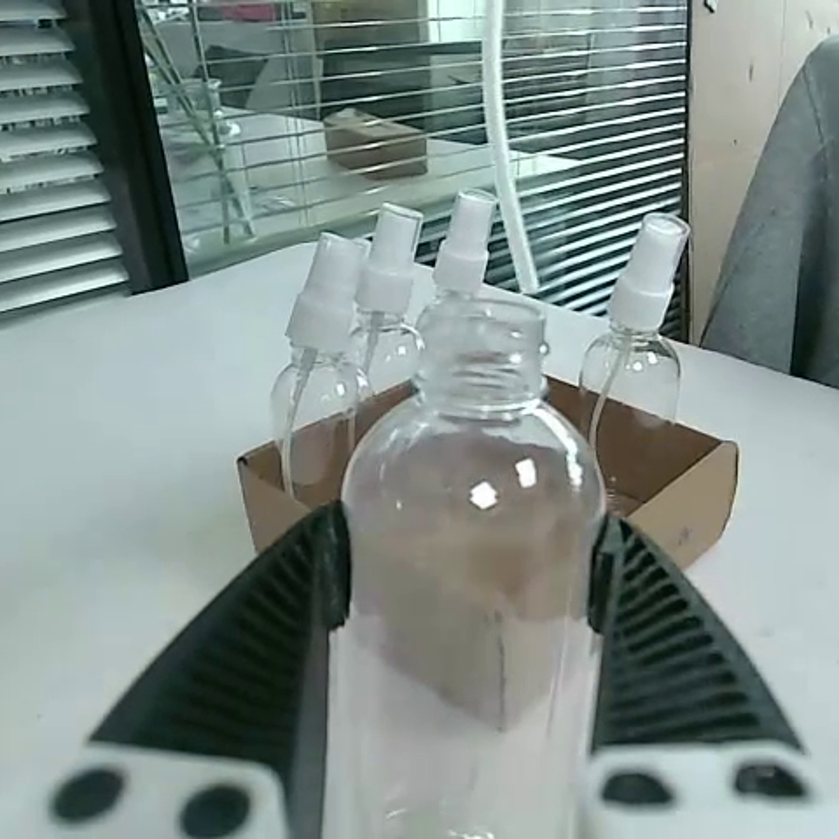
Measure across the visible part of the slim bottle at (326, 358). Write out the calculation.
Actual size ≈ 10.3 cm
Edges: (293, 496), (356, 241)
Size in pixels = √((356 - 293)² + (496 - 241)²) = 263 px
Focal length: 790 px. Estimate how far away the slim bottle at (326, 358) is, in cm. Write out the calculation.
Depth = focal length · actual size / size in pixels = 790 · 10.3 / 263 = 30.9 cm
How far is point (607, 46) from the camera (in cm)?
103.1
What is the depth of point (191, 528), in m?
0.372
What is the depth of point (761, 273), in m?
0.533
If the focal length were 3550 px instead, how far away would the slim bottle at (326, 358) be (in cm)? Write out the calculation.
Depth = focal length · actual size / size in pixels = 3550 · 10.3 / 263 = 139.0 cm
